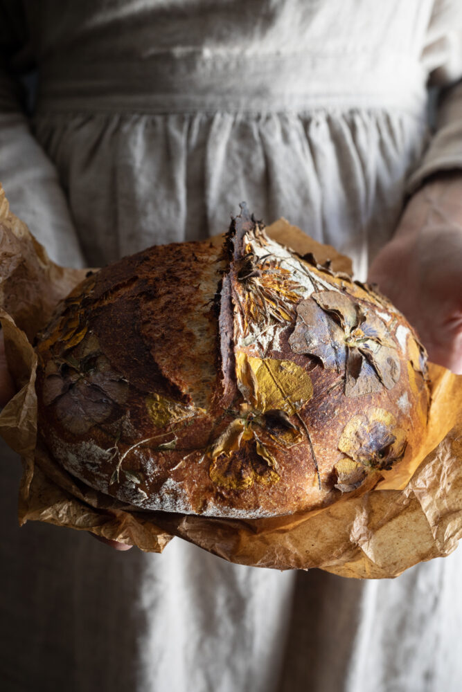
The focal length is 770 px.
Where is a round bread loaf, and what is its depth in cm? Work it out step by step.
Position in the image: (227, 380)
Edge pixels: (39, 372), (427, 389)
Apparent size = √((427 − 39)² + (389 − 372)²) = 388 px
Real size ≈ 22.5 cm
Distance = focal length × real size / apparent size = 770 × 22.5 / 388 = 44.7 cm
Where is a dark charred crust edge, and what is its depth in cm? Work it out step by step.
Position in the image: (227, 300)
Edge pixels: (221, 405), (242, 202)
Apparent size = √((242 − 221)² + (405 − 202)²) = 204 px
Real size ≈ 11.6 cm
Distance = focal length × real size / apparent size = 770 × 11.6 / 204 = 43.8 cm
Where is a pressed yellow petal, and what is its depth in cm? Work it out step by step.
Position in the image: (273, 383)
Edge pixels: (236, 369), (310, 397)
Apparent size = √((310 − 236)² + (397 − 369)²) = 79 px
Real size ≈ 4.5 cm
Distance = focal length × real size / apparent size = 770 × 4.5 / 79 = 43.9 cm
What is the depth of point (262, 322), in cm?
44.2
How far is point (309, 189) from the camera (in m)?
0.597
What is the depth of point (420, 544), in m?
0.450
